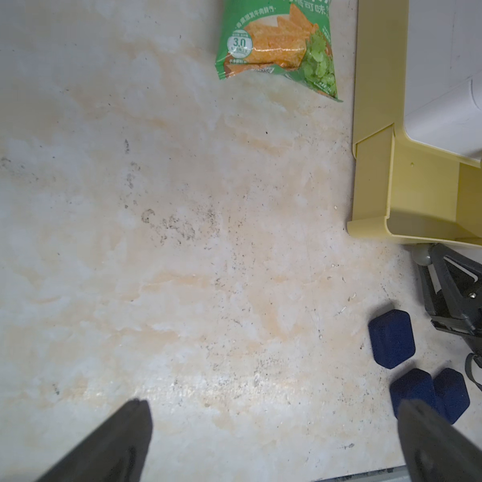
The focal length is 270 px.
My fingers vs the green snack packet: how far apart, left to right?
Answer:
Right by 0.008 m.
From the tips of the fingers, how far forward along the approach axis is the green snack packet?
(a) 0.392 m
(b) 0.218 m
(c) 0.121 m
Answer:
(b)
